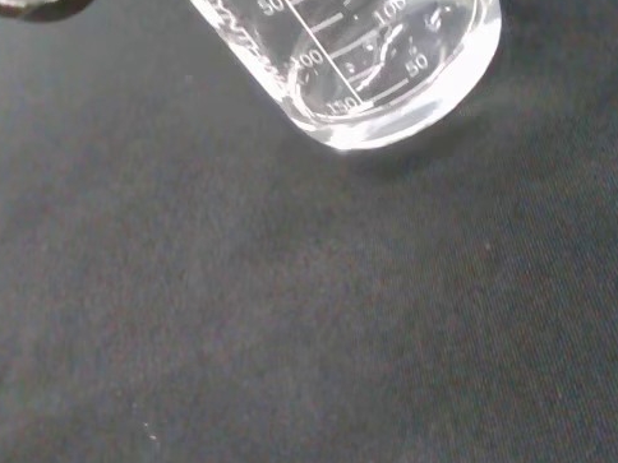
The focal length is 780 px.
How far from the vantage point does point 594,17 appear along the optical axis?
0.625ft

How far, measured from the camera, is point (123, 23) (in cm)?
32.7

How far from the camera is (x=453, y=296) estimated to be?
0.549 ft

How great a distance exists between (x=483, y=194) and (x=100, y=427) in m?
0.113

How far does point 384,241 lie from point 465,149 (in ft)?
0.096

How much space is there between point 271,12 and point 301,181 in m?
0.056

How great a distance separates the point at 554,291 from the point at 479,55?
6.6 cm

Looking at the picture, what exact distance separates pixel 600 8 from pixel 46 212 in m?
0.190

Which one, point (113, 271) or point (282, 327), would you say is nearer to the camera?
point (282, 327)

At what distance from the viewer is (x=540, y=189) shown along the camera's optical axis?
17.1 cm

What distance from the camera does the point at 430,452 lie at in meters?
0.151

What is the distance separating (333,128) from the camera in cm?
19.9

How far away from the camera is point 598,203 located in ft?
0.532

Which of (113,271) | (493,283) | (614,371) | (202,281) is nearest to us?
(614,371)

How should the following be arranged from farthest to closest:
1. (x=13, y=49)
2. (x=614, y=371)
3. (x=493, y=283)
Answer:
(x=13, y=49)
(x=493, y=283)
(x=614, y=371)

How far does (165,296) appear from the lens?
21.6cm

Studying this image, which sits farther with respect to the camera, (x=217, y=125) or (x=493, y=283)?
(x=217, y=125)

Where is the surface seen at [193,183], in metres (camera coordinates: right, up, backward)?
(-0.036, 0.015, -0.239)

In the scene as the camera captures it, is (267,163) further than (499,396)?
Yes

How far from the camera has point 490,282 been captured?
16.5cm

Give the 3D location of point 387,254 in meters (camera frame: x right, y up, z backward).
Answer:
(0.018, -0.005, -0.183)

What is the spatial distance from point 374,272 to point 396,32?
5.5 cm

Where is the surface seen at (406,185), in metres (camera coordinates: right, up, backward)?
(0.024, 0.011, -0.192)
